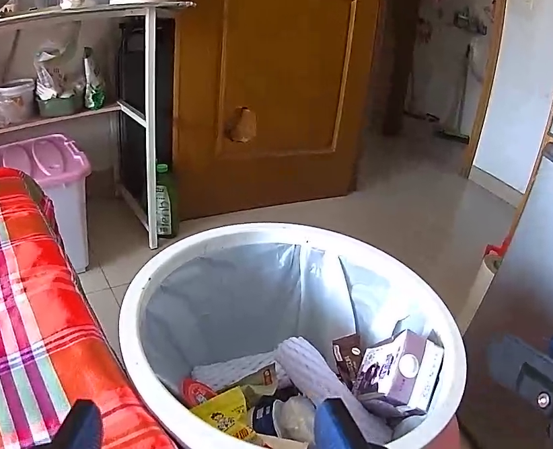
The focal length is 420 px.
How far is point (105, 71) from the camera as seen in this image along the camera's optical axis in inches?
48.83

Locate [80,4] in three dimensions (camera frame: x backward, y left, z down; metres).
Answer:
(-0.861, 0.456, -0.585)

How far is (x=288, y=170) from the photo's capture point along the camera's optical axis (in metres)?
1.541

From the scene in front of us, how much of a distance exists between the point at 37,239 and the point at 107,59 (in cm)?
115.4

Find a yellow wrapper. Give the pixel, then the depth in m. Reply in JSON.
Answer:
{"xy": [223, 413], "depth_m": 0.260}

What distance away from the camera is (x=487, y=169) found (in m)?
2.330

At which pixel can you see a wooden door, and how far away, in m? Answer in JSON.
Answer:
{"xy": [272, 37], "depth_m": 1.256}

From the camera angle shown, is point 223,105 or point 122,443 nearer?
point 122,443

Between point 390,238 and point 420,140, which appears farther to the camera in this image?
point 420,140

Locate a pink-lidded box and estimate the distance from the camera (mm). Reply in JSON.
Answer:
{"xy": [51, 171], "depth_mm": 905}

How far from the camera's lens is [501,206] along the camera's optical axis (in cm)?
216.2

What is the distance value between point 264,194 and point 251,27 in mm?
608

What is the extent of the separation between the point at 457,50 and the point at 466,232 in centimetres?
225.3

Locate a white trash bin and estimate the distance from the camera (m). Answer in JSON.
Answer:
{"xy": [138, 299], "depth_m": 0.264}

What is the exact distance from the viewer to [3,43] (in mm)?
1039

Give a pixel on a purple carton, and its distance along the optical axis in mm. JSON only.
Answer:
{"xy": [397, 370], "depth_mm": 259}

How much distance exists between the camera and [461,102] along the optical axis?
11.300ft

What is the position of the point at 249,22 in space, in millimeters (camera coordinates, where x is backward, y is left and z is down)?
(-1187, 58, -636)

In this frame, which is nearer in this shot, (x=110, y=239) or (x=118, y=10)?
(x=118, y=10)

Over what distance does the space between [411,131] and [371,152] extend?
80.1cm

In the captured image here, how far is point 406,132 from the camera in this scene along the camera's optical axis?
9.910 feet

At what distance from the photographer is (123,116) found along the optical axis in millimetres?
1303
